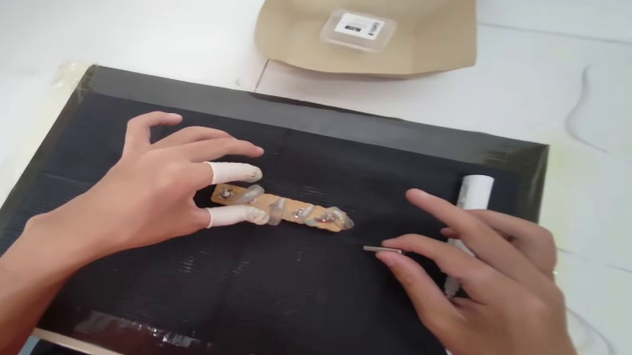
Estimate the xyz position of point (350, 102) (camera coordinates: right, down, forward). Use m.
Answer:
(0.028, -0.096, 0.321)

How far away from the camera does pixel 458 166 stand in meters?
0.323

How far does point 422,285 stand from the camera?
221 millimetres

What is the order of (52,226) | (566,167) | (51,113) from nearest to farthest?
(52,226) → (51,113) → (566,167)

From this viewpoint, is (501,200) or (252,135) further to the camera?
(501,200)

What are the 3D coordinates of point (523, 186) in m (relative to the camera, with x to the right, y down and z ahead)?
(0.166, 0.012, 0.331)

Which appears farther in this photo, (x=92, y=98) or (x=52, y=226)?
(x=92, y=98)

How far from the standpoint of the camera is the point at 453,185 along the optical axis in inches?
12.45

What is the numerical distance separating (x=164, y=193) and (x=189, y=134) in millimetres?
64

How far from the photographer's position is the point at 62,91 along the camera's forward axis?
0.808 feet

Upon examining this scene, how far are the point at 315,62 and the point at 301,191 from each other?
0.179 meters

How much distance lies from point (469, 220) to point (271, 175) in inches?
5.65

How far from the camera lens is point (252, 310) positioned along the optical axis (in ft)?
0.750

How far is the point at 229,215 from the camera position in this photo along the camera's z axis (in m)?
0.201

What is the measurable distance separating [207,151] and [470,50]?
28.3 cm

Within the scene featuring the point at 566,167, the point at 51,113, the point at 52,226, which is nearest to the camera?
the point at 52,226

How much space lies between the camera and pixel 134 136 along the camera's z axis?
0.586 ft

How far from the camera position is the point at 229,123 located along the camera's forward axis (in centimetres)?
27.6

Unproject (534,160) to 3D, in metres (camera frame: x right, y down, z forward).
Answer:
(0.178, -0.018, 0.342)

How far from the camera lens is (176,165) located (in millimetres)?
154

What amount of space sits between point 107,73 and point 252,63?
0.504ft

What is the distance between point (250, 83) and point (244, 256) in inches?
8.84
